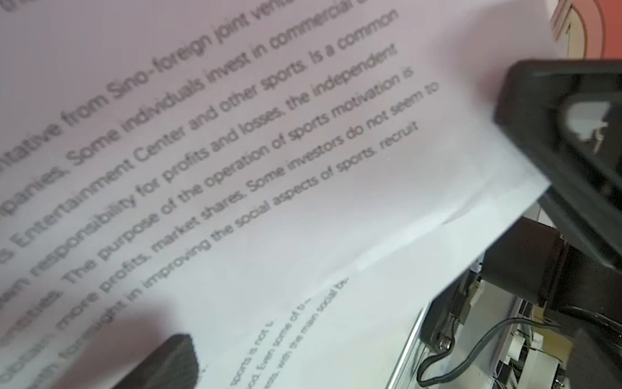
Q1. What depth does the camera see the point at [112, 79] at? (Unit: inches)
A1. 3.3 in.

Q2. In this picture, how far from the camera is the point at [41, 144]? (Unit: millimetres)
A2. 81 mm.

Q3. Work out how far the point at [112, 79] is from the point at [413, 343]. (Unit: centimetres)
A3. 26.9 cm.

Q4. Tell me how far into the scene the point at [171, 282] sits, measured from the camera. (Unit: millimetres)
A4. 113 mm.

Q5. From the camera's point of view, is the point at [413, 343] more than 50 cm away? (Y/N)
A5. N.

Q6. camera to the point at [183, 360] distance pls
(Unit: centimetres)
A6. 10.2 cm.

